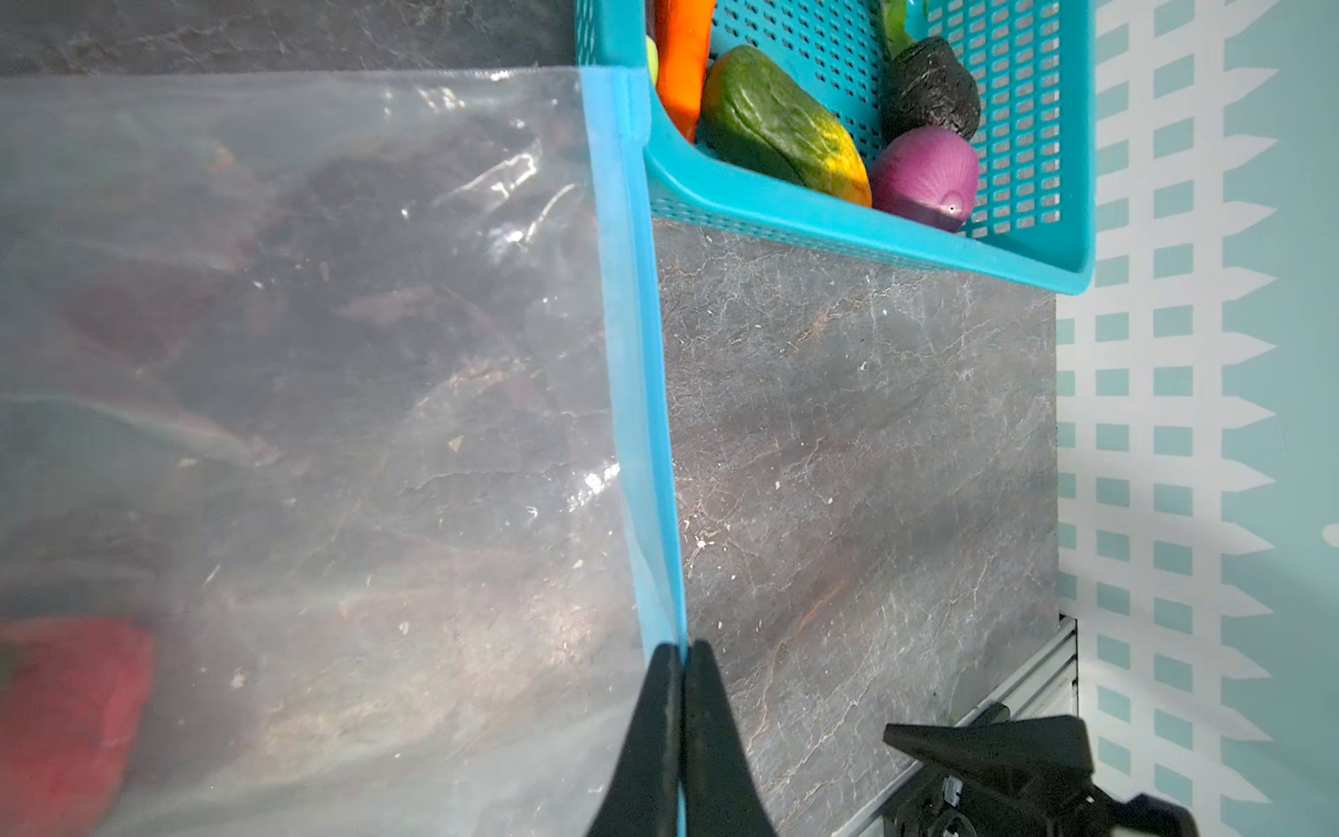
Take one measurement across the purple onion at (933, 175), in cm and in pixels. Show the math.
Physical size ≈ 6.5 cm
Edge pixels: (877, 159), (977, 189)
Apparent size = √((977 - 877)² + (189 - 159)²) = 104 px
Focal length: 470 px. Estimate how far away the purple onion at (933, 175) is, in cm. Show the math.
Depth = focal length · physical size / apparent size = 470 · 6.5 / 104 = 29.4 cm
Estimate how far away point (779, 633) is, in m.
0.29
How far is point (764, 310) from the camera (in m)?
0.29
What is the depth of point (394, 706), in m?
0.18
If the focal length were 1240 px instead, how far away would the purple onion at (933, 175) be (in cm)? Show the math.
Depth = focal length · physical size / apparent size = 1240 · 6.5 / 104 = 77.5 cm
